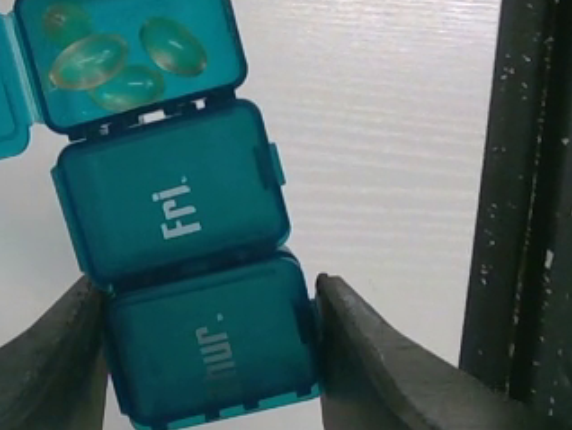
Where along the depth axis is the containers seen at (186, 209), counting from the camera, in mm? Leave out the unit.
127
Where along the depth axis is the point at (454, 150), counting from the camera, in mm? Leave out the unit.
285
Where along the depth axis is the point at (321, 40), counting from the camera, in mm? Leave out the unit.
279
Where along the depth axis is the point at (362, 69), counting from the camera, in mm? Leave out the unit.
281
Where along the depth axis is the point at (378, 277), counting from the camera, in mm? Leave out the unit.
290
